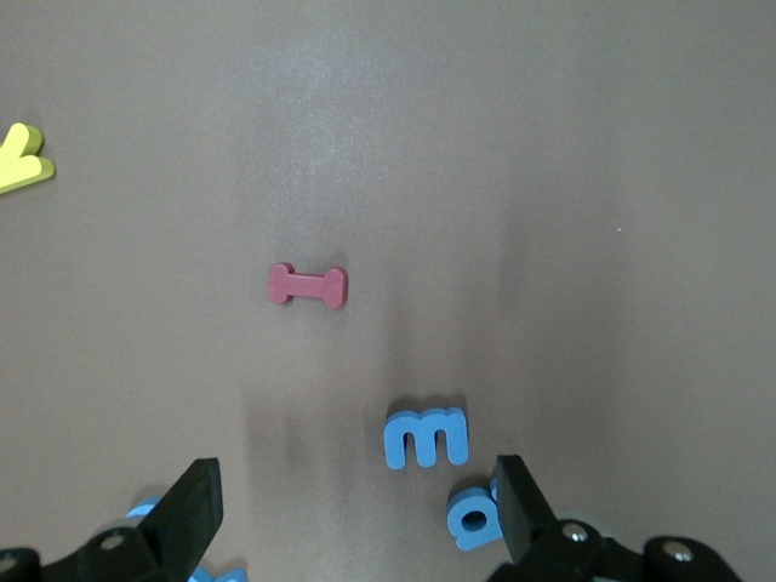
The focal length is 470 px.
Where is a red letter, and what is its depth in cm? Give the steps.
Pixel: (309, 286)
Endpoints: (268, 283), (347, 288)
Span in the image = sqrt((347 - 268)**2 + (288 - 283)**2) = 79 px
Real span ~ 3.4 cm
Distance from the camera = focal length * real span / span in the image = 470 * 3.4 / 79 = 20.2 cm
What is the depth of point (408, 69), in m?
0.193
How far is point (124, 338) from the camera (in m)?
0.209
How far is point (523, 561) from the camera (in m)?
0.089
